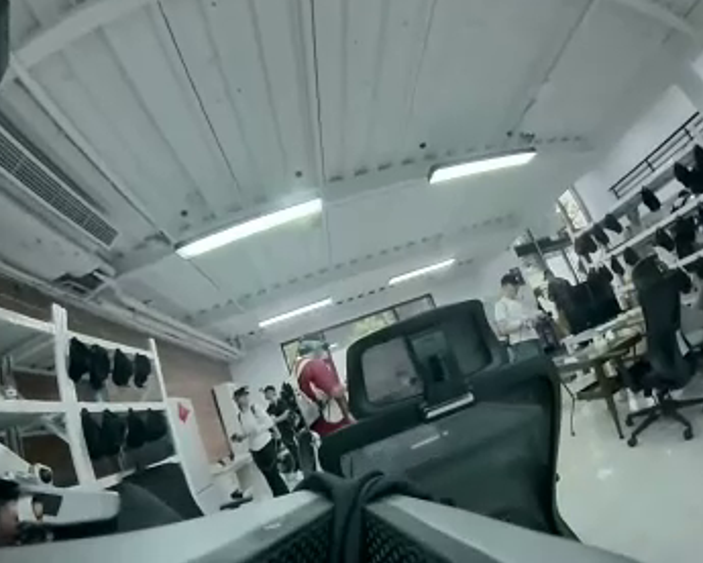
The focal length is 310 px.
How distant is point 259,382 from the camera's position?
15.661 ft

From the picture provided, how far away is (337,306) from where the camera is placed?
499.1cm

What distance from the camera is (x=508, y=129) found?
2920 millimetres

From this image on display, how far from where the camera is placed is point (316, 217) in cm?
333.3

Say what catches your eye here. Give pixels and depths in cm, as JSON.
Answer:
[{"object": "chair", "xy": [451, 413], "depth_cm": 43.2}]

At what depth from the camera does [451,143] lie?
291.8 centimetres

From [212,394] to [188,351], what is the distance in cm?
82.8

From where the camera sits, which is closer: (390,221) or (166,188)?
(166,188)

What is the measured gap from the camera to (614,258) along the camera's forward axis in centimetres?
300.4

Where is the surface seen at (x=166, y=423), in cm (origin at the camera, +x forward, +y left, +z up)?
(196.7, 142.3, -102.2)

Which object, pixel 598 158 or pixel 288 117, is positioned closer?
pixel 288 117

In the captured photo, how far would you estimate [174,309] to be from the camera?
3.89 metres

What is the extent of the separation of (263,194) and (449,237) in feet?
10.59

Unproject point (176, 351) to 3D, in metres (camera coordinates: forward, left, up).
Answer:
(3.991, 2.516, -0.931)

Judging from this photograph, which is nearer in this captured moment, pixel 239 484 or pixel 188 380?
pixel 239 484

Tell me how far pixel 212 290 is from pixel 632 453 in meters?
4.58

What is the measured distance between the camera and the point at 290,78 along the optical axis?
1810mm

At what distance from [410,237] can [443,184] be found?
1200 mm
